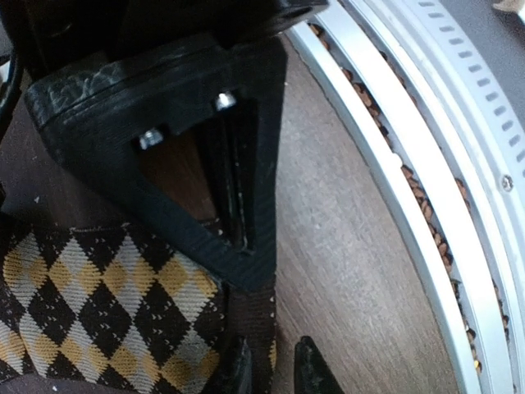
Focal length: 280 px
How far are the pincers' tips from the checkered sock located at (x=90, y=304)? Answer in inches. Around 3.2 inches to the checkered sock located at (x=90, y=304).
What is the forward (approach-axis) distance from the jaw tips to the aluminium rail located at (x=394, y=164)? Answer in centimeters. 5.7 centimeters from the fingertips.
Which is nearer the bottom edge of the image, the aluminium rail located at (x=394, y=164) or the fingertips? The fingertips are nearer the bottom of the image than the aluminium rail located at (x=394, y=164).
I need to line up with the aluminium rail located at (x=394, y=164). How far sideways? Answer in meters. From here, 0.058 meters right.
